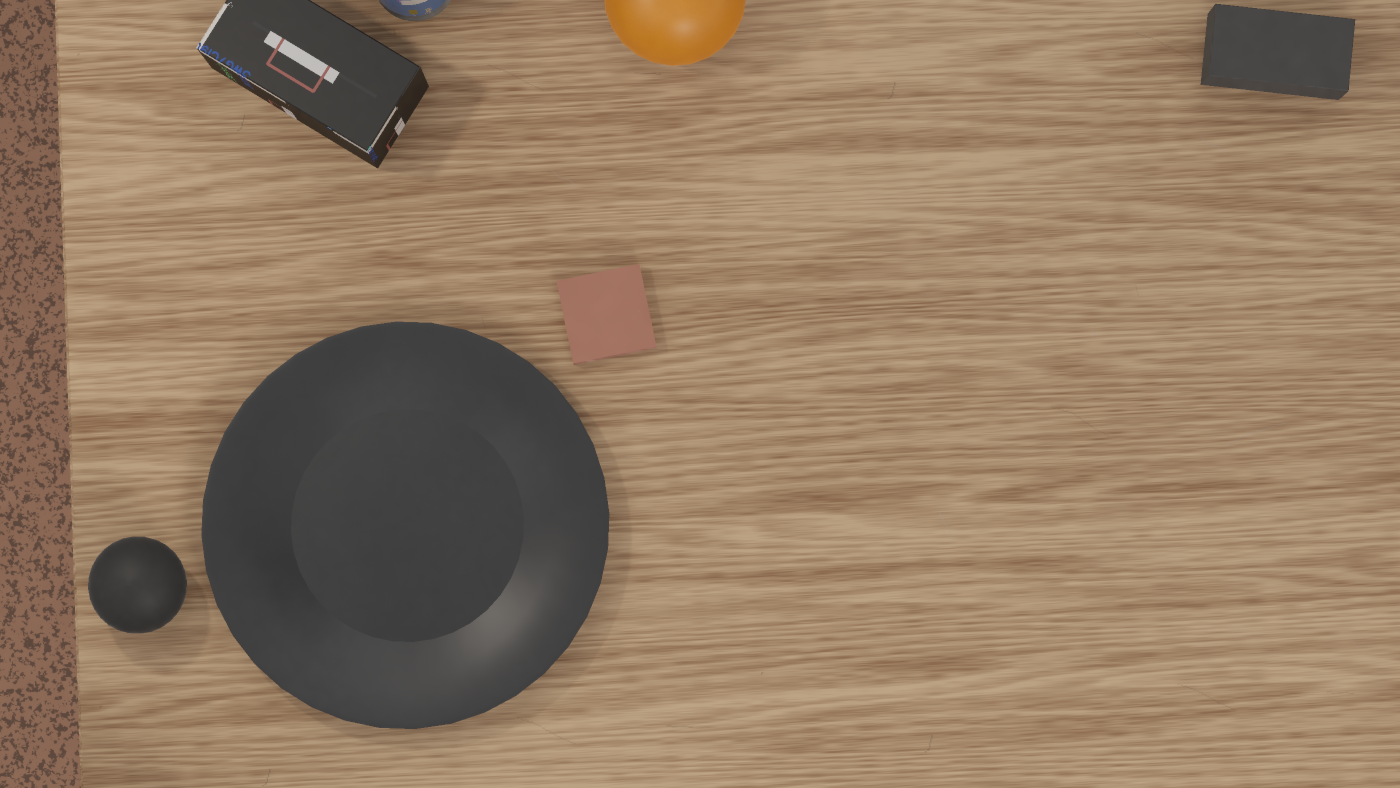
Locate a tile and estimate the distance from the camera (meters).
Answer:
(606, 314), 1.908 meters

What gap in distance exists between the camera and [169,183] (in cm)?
192.4

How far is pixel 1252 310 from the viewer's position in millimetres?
1920

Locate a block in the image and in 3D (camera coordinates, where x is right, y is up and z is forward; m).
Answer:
(1278, 51), at (0.342, 0.203, 1.903)

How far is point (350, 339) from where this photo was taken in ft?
6.23

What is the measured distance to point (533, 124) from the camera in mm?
1928

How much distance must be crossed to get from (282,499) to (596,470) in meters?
0.19

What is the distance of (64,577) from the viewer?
283.5 centimetres

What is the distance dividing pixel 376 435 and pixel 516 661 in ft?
0.52

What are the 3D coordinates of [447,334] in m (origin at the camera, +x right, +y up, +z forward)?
(-0.149, 0.035, 1.899)

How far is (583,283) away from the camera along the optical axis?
1910 millimetres

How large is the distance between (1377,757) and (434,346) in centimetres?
60.7

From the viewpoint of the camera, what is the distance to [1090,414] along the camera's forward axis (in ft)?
6.28

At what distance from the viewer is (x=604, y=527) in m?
1.89

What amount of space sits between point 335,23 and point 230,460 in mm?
264

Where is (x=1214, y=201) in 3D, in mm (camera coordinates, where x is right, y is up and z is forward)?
(308, 115, 1926)
